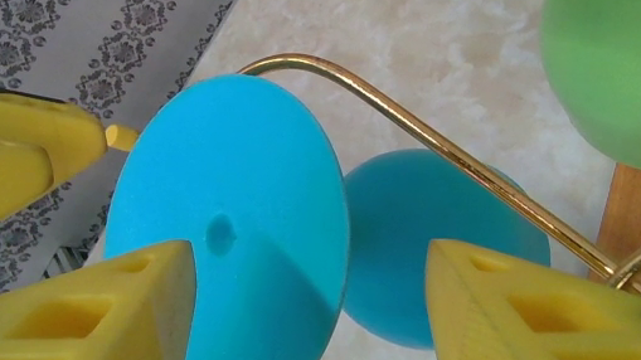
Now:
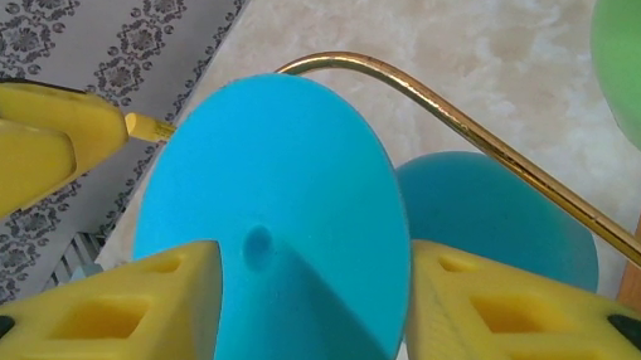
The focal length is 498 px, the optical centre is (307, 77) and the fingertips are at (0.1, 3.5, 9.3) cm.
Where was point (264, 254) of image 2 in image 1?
[226, 239]
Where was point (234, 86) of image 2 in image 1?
[198, 87]
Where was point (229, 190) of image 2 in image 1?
[191, 183]
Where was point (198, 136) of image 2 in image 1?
[164, 136]
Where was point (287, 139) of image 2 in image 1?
[242, 133]
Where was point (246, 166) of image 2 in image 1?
[206, 160]
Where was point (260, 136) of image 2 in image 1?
[218, 132]
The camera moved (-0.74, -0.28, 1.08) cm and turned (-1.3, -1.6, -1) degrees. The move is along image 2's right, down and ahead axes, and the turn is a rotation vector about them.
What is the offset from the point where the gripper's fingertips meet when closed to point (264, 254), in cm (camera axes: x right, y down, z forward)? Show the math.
Match in image 1: (226, 239)
Lens distortion: small
Corrected for the turn = (226, 239) rotated by (1.3, 1.6, 1) degrees = (238, 225)
Shift in y = 225 - 254 = -29 px
Pixels from centre = 225 - 77 = 148 px
Depth = (focal length × move down - pixels from centre × move ahead) / shift = (498 × (-0.28) - 148 × 1.08) / (-29) = (-139.44 - 159.84) / (-29) = -299.28 / (-29) = 10.3 cm
Right of the camera = (x - centre x) × depth / focal length = (264 - 307) × 10.3 / 498 = -0.9 cm
Down from the camera = (y - centre y) × depth / focal length = (254 - 77) × 10.3 / 498 = 3.7 cm
Offset = (right, down, depth) - fingertips = (-0.9, 3.7, 10.3) - (0.1, 3.5, 9.3) = (-1.0, 0.2, 1.0) cm
Would the fingertips close on that exact spot? maybe
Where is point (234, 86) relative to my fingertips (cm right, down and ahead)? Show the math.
Match in image 1: (198, 87)
Lens distortion: small
Corrected for the turn = (198, 87) rotated by (1.3, 1.6, 1) degrees = (212, 74)
Shift in x = 212 - 234 = -22 px
Pixels from centre = 212 - 307 = -95 px
Depth = (focal length × move right - pixels from centre × move ahead) / shift = (498 × (-0.74) - (-95) × 1.08) / (-22) = (-368.52 - (-102.6)) / (-22) = -265.92 / (-22) = 12.1 cm
Right of the camera = (x - centre x) × depth / focal length = (234 - 307) × 12.1 / 498 = -1.8 cm
Down from the camera = (y - centre y) × depth / focal length = (86 - 77) × 12.1 / 498 = 0.2 cm
Offset = (right, down, depth) - fingertips = (-1.8, 0.2, 12.1) - (0.1, 3.5, 9.3) = (-1.9, -3.3, 2.8) cm
Would the fingertips close on that exact spot? no
